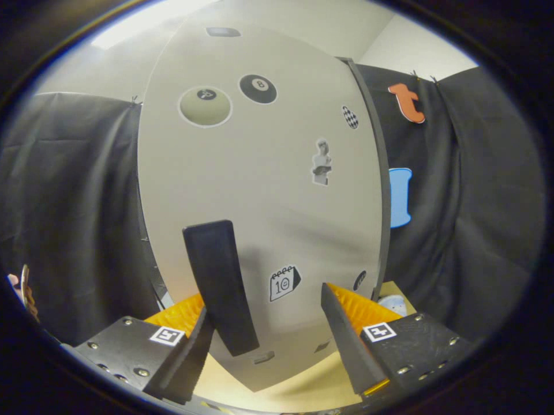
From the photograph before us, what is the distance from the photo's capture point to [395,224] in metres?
0.835

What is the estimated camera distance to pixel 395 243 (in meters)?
0.851

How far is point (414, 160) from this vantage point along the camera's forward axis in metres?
0.733

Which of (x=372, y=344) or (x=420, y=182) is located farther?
(x=420, y=182)

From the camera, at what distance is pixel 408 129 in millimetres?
699

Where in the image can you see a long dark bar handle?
(219, 285)

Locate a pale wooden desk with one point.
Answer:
[306,386]

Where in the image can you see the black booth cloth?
(467, 219)

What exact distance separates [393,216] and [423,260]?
399 millimetres

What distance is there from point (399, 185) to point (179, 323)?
0.987 meters

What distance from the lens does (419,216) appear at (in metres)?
0.784

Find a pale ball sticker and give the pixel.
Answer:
(205, 106)

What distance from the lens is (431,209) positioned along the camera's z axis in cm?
75.4

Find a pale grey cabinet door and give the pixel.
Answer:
(259,190)

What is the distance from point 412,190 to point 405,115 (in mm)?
447

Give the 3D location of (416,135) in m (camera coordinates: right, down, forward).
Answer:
(0.702, -0.429, 0.694)

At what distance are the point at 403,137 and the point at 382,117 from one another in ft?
0.484

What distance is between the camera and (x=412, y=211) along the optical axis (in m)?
0.793

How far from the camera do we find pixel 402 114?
682mm

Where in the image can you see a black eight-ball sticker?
(258, 89)

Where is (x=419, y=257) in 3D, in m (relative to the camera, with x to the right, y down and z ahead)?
(0.822, 0.321, 0.825)
